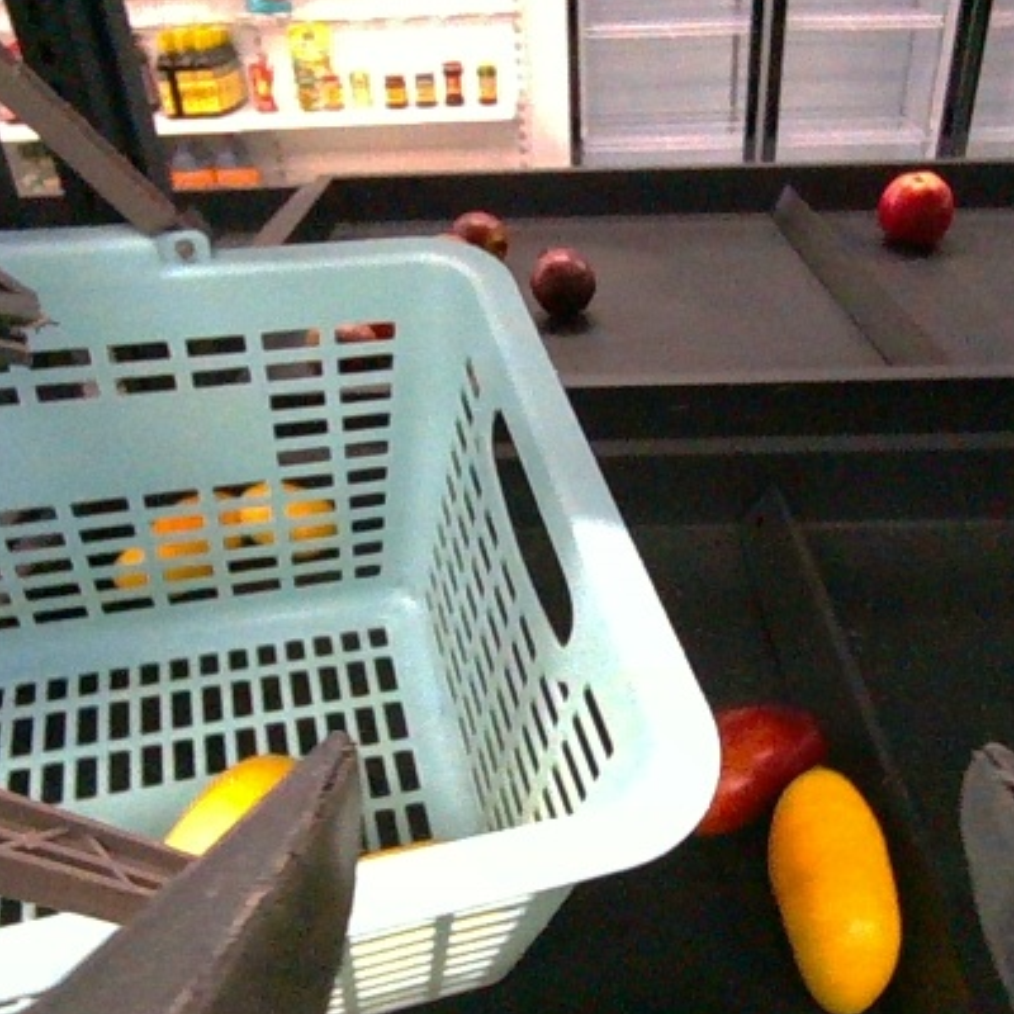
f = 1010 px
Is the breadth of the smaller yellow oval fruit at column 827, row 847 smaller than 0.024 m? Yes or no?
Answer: No.
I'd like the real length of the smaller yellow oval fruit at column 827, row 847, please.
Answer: ~0.120 m.
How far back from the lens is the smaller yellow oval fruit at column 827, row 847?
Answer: ~0.503 m.
